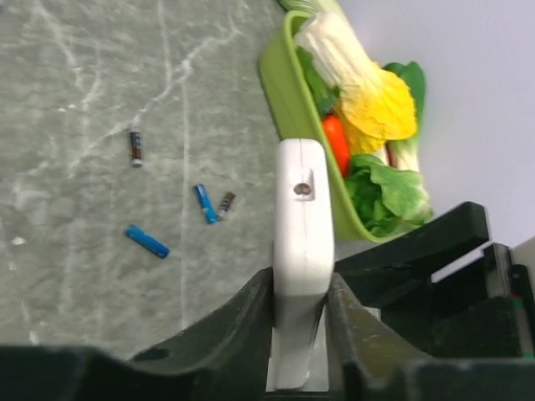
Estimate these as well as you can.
Can I get the width of the white remote?
0.018 m
What's the depth of the white remote in this frame?
0.121 m
